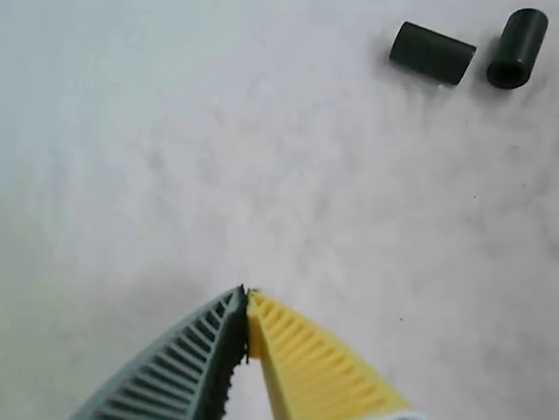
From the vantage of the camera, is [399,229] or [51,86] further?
[51,86]

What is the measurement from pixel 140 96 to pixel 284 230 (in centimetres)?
9.5

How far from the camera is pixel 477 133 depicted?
18.7 centimetres

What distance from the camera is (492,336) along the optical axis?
0.513ft

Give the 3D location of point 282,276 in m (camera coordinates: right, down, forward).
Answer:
(0.001, 0.026, 0.166)

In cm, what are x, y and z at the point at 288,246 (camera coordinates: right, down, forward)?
(0.4, 1.5, 17.1)

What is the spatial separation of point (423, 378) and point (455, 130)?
0.104 meters

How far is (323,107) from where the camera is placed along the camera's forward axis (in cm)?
19.4

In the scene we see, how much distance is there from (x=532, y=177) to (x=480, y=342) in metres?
0.073

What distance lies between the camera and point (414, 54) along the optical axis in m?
0.196

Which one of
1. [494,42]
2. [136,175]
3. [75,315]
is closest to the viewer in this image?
[75,315]

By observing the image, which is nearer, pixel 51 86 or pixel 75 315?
pixel 75 315

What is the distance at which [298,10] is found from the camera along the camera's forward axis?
0.216m

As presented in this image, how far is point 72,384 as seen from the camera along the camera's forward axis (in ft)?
0.505

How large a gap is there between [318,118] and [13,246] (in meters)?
0.139

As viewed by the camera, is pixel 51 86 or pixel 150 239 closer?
pixel 150 239

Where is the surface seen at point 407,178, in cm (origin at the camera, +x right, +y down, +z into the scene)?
(5.4, -1.3, 18.0)

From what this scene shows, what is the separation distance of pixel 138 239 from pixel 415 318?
112mm

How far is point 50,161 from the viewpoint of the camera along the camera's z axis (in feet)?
0.618

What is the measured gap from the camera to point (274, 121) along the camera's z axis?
192 mm

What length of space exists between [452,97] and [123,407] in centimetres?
17.9

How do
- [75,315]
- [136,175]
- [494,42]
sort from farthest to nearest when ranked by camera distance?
[494,42] → [136,175] → [75,315]

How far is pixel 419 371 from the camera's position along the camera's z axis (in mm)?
153
